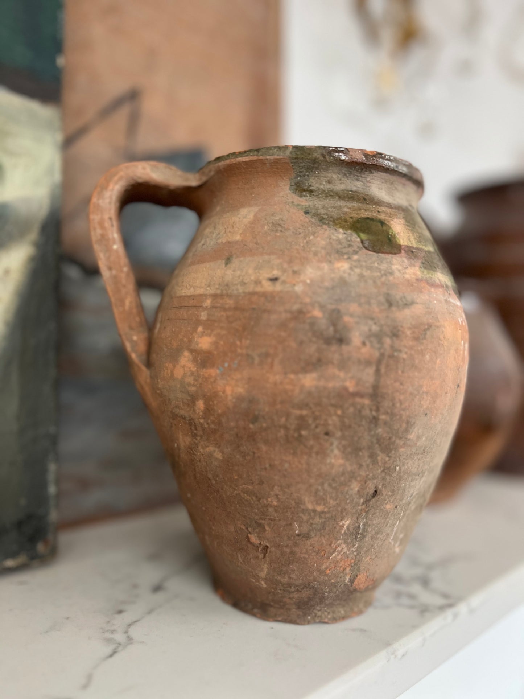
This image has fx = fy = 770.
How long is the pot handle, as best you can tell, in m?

It measures roughly 0.13 m.

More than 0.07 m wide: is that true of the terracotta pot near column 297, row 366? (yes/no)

yes

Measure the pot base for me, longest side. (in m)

Probably 0.08 m.

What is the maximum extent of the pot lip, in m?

0.11 m.

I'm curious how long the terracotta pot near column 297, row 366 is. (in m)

0.24 m end to end.

